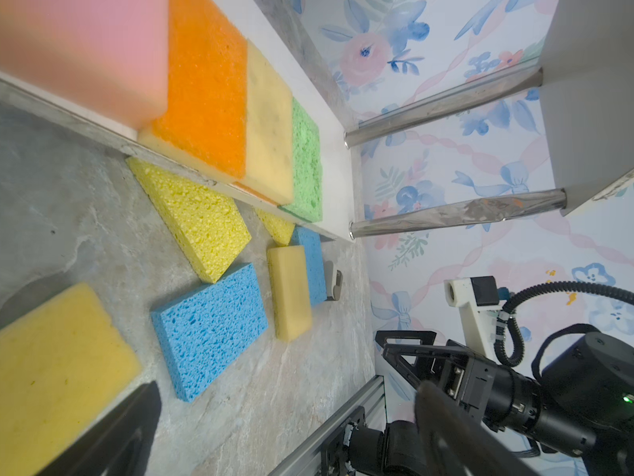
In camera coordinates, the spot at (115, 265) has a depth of 18 cm.
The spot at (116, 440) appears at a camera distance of 6 cm.
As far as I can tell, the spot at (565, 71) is 32 cm from the camera.
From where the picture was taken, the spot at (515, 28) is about 65 cm away.
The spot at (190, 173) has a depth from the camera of 18 cm.
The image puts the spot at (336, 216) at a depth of 42 cm.
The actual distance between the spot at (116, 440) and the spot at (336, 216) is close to 37 cm.
